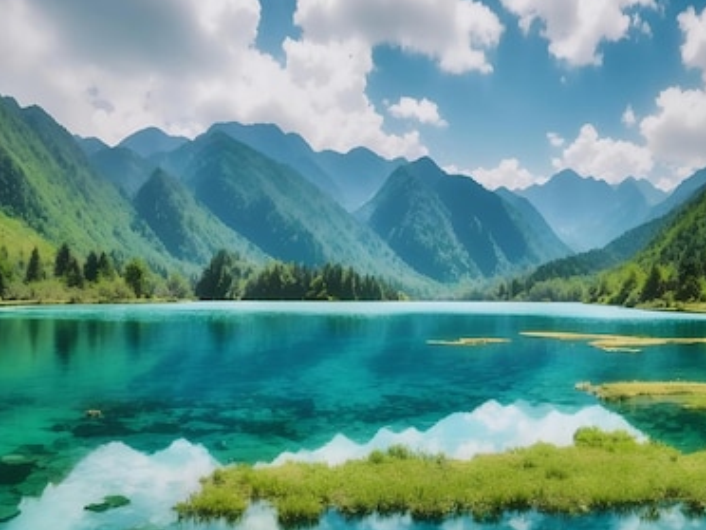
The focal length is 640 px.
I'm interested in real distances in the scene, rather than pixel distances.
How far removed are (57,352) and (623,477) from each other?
212ft

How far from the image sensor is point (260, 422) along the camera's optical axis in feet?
118

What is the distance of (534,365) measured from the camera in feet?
206

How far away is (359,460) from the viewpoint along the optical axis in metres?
25.5

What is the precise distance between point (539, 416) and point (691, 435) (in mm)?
8254

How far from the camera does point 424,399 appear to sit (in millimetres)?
43692

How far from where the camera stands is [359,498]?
2097 centimetres

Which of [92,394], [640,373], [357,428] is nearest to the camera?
[357,428]

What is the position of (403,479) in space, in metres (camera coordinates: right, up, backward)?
(1.81, -7.68, -22.52)

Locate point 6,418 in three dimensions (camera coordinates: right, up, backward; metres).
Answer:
(-19.22, -8.62, -36.24)

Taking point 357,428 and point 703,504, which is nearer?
point 703,504

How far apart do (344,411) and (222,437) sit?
394 inches

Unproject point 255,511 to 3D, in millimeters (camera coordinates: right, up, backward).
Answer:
(-3134, -7975, -20473)

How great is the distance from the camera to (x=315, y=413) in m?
39.0

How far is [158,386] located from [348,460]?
27.5m

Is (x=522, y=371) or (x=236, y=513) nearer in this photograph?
(x=236, y=513)

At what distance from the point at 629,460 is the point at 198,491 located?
16.5 meters

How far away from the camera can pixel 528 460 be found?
82.1 ft

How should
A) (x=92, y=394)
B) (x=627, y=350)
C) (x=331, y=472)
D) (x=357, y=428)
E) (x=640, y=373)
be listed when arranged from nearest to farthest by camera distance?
(x=331, y=472) < (x=357, y=428) < (x=92, y=394) < (x=640, y=373) < (x=627, y=350)

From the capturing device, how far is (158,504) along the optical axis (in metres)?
21.4

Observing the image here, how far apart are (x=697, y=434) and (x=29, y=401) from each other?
3958cm

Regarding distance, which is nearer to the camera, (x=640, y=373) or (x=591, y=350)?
(x=640, y=373)

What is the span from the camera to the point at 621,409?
126 feet
